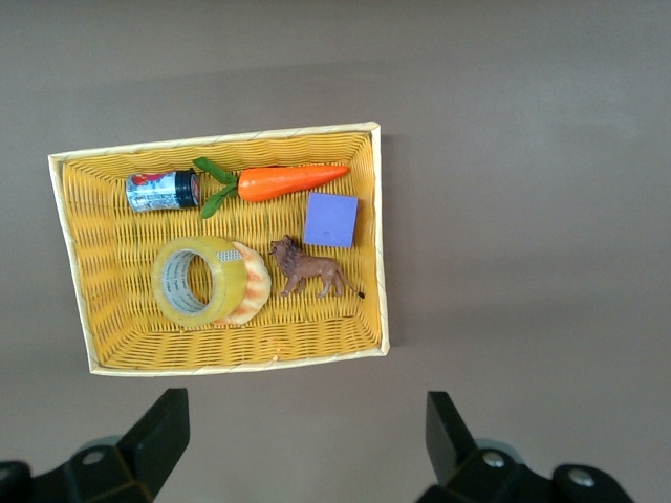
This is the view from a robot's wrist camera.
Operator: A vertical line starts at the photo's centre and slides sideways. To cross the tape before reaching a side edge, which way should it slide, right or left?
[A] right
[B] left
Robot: [B] left
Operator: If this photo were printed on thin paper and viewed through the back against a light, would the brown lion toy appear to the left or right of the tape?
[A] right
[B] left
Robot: [B] left
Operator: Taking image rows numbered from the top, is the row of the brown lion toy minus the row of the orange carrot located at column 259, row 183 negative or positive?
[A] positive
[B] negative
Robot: [A] positive
